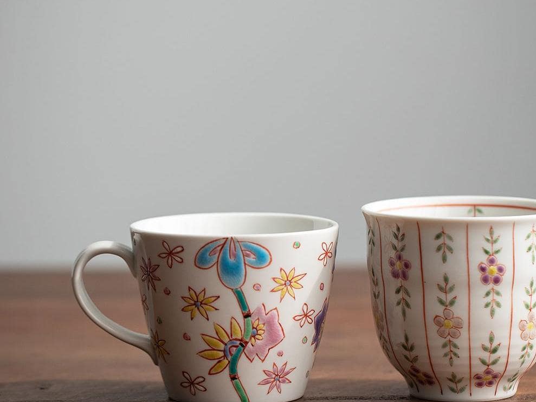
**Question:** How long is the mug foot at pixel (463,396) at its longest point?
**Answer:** 46 mm

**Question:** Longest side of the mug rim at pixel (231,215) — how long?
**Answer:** 92 mm

